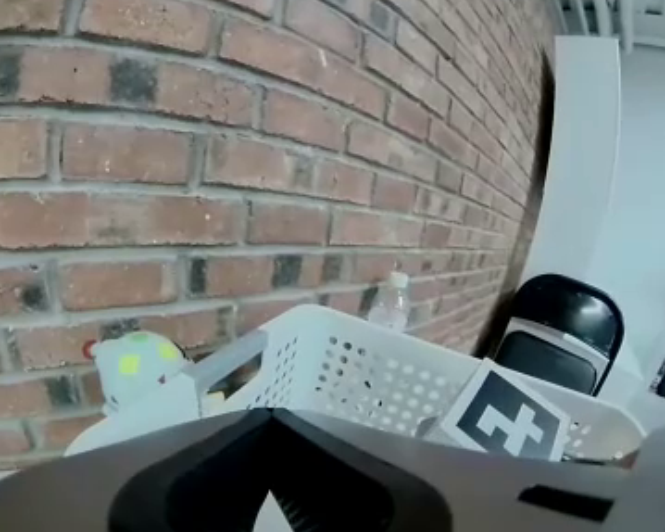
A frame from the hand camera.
### Does the camera see pixel x=165, y=303 at a greater distance than pixel x=462, y=256?
(1) No (2) Yes
1

### Say the depth of pixel x=299, y=106.
(1) 27.8 cm (2) 14.0 cm
1

### I want to know how far pixel x=462, y=256 is from pixel x=165, y=303.
(1) 68.3 cm (2) 45.2 cm
1

### Which object has the greater depth, pixel x=412, y=282 or pixel x=365, y=214?
(1) pixel x=412, y=282 (2) pixel x=365, y=214
1

### Along the viewing direction, how far away is pixel x=43, y=225?
(1) 14.5 cm (2) 28.3 cm (3) 20.2 cm
1

### what is distance of pixel x=119, y=275 to the camera
(1) 14.3 cm (2) 20.0 cm
2

